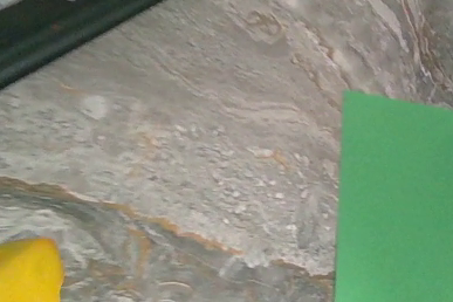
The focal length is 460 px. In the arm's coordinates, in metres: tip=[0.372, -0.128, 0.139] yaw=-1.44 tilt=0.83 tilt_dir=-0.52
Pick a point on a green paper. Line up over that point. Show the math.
Green paper: at (438, 200)
Spot straight below the gripper: (129, 216)
Gap right in the image: about 0.196 m
Gap up in the image: about 0.000 m
Image right, in the arm's axes = (cos(yaw), sin(yaw)) = (cos(-1.44), sin(-1.44)) = (0.130, -0.991)
Image up, in the arm's axes = (-sin(yaw), cos(yaw)) = (0.991, 0.130)
Move = gap right * image right + gap up * image up = 0.196 * (0.130, -0.991) + 0.000 * (0.991, 0.130) = (0.025, -0.194) m
New position = tip + move = (0.372, -0.128) + (0.025, -0.194) = (0.397, -0.322) m
Length of the move = sqrt(0.025^2 + (-0.194)^2) = 0.196 m
Lined up to begin with (within 0.02 m)? 0.196 >= 0.02, so no
